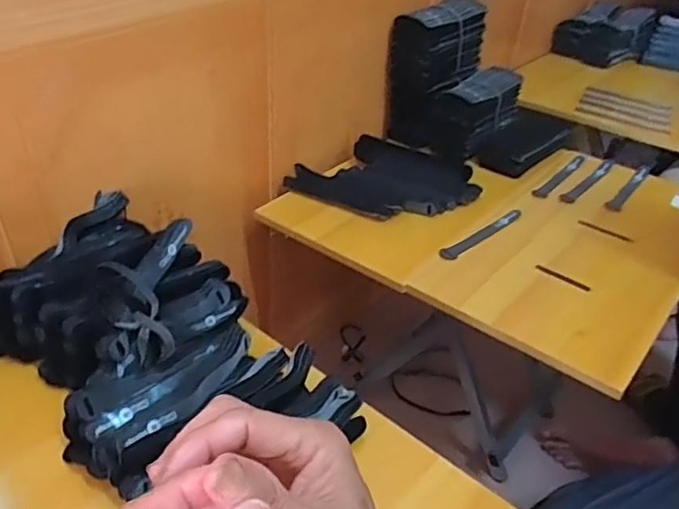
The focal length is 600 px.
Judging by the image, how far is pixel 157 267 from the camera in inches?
26.80

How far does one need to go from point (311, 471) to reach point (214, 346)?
0.438 metres

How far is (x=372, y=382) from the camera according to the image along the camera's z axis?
1.416 meters

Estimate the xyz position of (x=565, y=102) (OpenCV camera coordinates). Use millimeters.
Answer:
(616, -414, 1703)

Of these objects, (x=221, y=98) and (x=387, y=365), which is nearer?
(x=221, y=98)

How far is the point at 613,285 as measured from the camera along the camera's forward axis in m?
0.844

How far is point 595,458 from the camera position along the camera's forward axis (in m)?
1.148

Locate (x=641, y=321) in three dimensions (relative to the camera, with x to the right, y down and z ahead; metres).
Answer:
(0.380, 0.085, 0.773)

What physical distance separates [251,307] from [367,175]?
0.347 metres

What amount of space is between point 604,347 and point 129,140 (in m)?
0.671

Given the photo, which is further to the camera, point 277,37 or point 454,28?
point 454,28

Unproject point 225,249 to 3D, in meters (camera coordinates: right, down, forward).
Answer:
(-0.196, -0.008, 1.008)

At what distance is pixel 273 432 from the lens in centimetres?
24.3

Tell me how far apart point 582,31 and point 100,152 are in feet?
4.716

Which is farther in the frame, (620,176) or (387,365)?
(387,365)

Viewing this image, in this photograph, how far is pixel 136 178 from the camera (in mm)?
826

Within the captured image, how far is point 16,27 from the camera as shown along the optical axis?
64.2 cm

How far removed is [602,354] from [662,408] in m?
0.617

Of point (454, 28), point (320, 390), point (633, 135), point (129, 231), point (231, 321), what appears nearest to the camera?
point (320, 390)

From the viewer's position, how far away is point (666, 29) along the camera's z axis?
1.651 meters

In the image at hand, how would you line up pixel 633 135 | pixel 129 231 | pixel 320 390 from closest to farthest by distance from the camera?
pixel 320 390 < pixel 129 231 < pixel 633 135

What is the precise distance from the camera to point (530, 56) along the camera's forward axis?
1.702 m

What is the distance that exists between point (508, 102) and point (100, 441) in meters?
0.988
